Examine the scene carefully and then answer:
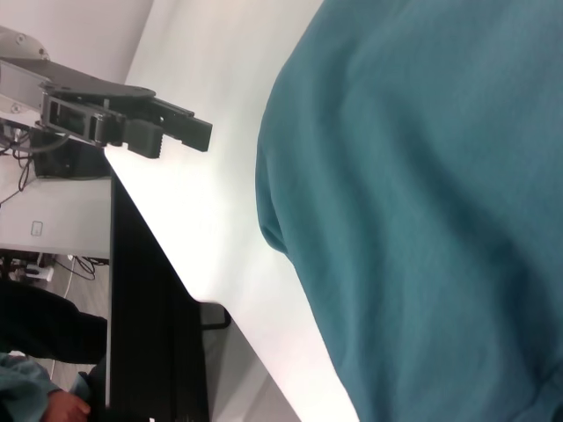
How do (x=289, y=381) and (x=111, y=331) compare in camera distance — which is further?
(x=111, y=331)

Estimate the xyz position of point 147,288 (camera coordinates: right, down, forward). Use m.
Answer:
(-0.188, 0.102, 0.724)

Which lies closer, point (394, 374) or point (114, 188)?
point (394, 374)

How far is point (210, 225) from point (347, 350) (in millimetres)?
259

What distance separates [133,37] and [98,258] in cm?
167.9

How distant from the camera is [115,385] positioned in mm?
601

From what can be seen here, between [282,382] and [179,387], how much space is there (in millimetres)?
426

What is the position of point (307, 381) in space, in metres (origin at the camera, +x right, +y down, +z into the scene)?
(0.012, 0.100, 0.316)

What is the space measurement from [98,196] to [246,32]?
1.655 metres

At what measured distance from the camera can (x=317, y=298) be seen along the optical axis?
0.253 m

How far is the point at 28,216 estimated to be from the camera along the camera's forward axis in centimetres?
193.0

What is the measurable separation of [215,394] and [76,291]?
2.608 metres

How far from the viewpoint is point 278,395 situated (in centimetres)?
71.5

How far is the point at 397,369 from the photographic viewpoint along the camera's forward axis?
8.43 inches

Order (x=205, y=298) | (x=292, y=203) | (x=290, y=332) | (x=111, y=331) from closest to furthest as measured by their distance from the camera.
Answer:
(x=292, y=203) < (x=290, y=332) < (x=205, y=298) < (x=111, y=331)

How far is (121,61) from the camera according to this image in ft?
2.583

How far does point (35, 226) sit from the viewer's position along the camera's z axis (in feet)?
6.433

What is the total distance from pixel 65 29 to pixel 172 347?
46.0cm

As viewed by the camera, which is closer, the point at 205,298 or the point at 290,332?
the point at 290,332

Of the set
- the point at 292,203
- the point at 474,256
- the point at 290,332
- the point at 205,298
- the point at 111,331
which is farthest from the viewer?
the point at 111,331

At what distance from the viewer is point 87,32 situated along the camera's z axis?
29.64 inches

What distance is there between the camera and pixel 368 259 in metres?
0.233

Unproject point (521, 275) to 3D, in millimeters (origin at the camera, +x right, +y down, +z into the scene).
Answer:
(84, 22, 194)
